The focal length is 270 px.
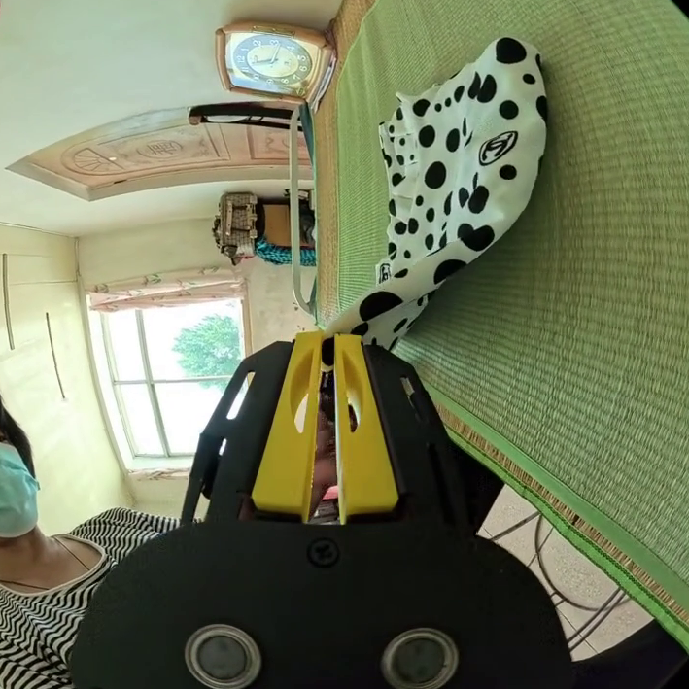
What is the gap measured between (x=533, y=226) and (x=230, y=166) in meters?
2.074

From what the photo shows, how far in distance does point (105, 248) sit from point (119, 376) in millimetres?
1663

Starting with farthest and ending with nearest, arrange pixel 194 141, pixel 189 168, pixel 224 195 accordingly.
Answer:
pixel 224 195
pixel 189 168
pixel 194 141

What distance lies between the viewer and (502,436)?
0.200 metres

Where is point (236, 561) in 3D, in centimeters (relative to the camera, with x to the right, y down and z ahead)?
(-2.0, 4.2, 4.0)

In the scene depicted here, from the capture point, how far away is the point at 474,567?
1.64 inches

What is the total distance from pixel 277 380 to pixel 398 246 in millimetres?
302

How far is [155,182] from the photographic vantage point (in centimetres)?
148.6

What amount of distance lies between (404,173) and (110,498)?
4500mm

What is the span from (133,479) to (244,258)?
11.742ft

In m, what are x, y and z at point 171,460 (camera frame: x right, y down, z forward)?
(-2.489, 1.695, 3.264)

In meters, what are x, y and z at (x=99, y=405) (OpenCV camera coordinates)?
(-3.192, 0.818, 2.625)

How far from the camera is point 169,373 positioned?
9.773ft

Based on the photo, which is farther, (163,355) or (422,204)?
(163,355)

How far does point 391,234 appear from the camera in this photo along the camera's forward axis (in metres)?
0.346

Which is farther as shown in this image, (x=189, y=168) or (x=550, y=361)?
(x=189, y=168)

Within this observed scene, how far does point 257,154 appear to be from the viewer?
1462 millimetres

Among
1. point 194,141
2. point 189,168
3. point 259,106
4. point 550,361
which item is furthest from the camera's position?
point 189,168

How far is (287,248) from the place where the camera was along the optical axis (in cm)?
226.3

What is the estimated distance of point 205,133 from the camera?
108.0 cm

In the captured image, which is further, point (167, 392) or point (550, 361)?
point (167, 392)

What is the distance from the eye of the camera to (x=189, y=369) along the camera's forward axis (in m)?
3.027

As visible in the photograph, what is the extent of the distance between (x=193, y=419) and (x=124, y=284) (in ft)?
6.337
